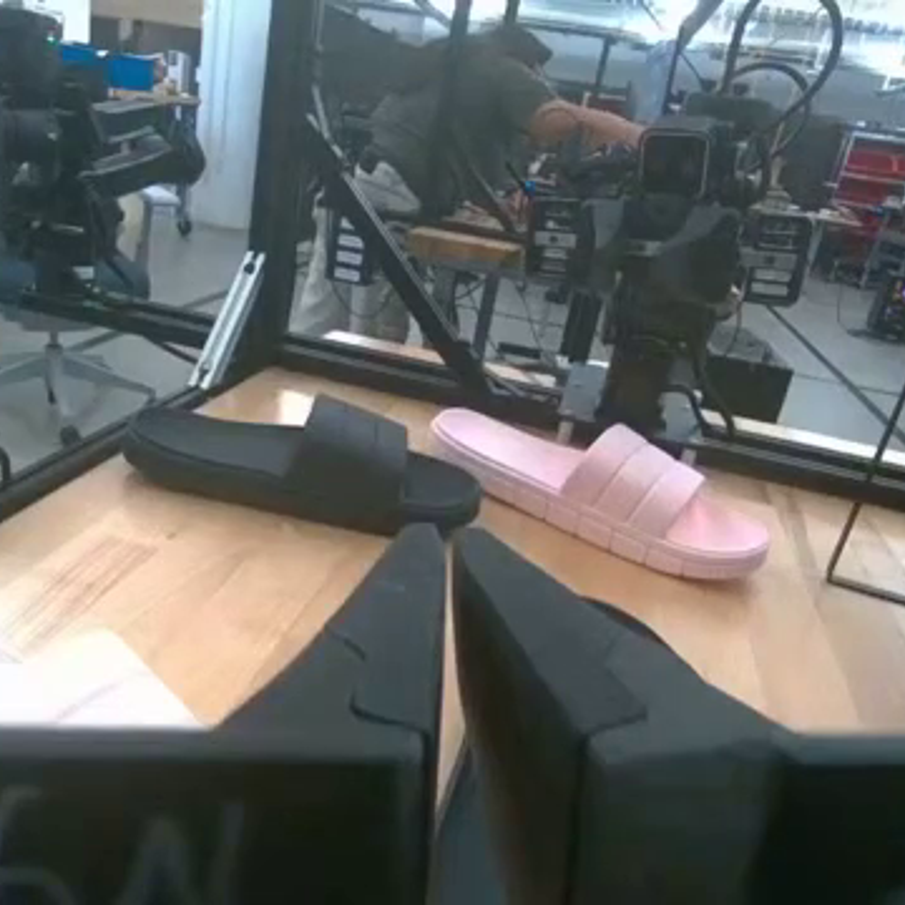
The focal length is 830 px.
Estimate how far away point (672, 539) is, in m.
0.514
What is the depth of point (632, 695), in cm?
6.5
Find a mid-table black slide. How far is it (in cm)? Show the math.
Position in the image: (333, 473)
Endpoints: (134, 418), (480, 493)
Span in pixels = √((480 − 134)² + (493 − 418)²) = 354 px
True span ≈ 23.6 cm
Depth = focal length × true span / span in pixels = 830 × 23.6 / 354 = 55.3 cm
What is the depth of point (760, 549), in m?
0.512
